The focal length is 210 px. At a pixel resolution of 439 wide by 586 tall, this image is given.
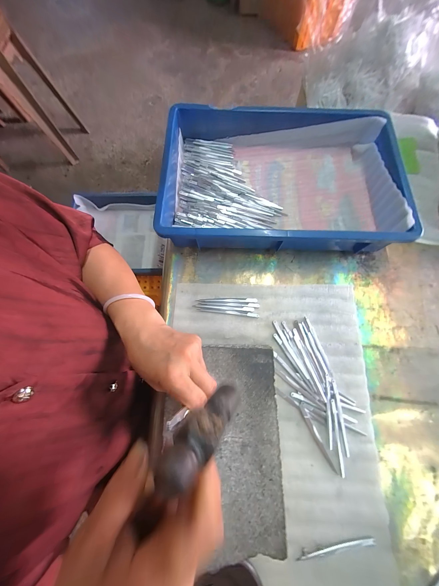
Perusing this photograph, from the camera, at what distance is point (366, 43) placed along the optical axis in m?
0.678

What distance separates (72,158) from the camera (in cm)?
113.3

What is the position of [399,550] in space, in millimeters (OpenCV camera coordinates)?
(242, 346, 276)

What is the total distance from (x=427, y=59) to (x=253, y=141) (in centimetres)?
75.1

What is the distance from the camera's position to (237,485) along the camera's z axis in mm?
250

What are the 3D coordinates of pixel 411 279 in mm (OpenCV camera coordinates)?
(363, -25, 389)

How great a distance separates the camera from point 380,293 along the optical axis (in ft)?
1.241

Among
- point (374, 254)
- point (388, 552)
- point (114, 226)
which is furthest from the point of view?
point (114, 226)

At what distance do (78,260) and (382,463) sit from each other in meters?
0.523

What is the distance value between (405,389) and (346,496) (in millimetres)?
184

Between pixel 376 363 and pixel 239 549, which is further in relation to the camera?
pixel 376 363

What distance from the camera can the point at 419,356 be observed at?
34.4cm

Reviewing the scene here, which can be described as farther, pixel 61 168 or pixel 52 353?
pixel 61 168

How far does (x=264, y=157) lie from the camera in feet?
1.508

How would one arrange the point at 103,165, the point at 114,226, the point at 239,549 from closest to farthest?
the point at 239,549, the point at 114,226, the point at 103,165

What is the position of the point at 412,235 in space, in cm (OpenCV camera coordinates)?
(30.8, -9.2, 32.7)

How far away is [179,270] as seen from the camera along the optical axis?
1.283 ft

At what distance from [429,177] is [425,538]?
642 millimetres

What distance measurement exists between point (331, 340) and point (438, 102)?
901mm

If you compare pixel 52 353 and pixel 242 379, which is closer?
pixel 52 353

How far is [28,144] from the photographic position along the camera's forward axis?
1.345 metres

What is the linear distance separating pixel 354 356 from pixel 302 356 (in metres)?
0.089

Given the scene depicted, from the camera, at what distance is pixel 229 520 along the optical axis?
0.240 m
